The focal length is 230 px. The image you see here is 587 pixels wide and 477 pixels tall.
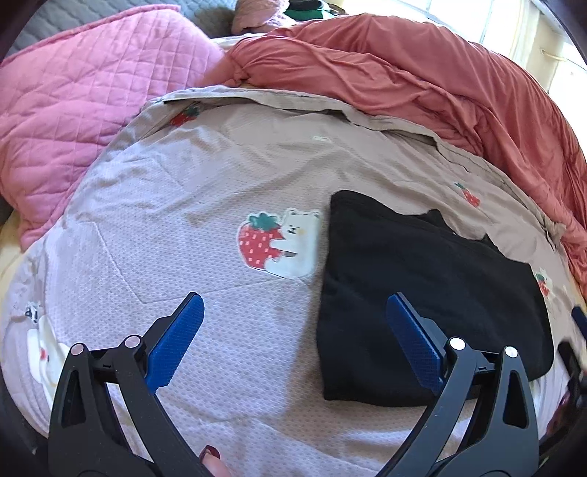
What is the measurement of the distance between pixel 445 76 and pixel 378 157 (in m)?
0.368

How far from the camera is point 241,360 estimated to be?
0.515 ft

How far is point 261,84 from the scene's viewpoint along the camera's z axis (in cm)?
49.1

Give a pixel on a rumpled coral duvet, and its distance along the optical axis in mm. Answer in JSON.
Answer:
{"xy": [422, 73], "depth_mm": 391}

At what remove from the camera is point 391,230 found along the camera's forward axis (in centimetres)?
22.8

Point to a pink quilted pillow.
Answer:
[84,95]

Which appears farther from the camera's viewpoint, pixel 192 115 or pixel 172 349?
pixel 192 115

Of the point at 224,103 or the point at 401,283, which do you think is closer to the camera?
the point at 401,283

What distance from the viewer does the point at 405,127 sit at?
1.351ft

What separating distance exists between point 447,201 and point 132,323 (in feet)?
1.529

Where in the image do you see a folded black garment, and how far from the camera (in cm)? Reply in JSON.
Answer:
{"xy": [422, 293], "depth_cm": 18.9}

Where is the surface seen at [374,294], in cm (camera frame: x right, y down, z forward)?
(7.5, 5.6, 19.6)

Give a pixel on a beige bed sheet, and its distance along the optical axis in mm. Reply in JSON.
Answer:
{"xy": [205, 176], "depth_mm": 275}

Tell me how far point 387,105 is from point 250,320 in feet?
1.649

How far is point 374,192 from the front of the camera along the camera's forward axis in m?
0.307

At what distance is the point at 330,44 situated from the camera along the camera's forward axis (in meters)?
0.453

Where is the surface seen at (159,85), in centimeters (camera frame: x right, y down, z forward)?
(-29.3, -32.4, 34.8)

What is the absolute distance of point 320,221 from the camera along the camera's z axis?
0.259m

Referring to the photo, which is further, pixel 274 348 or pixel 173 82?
pixel 173 82

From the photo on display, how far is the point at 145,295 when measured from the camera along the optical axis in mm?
174

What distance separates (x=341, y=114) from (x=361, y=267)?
0.360 metres
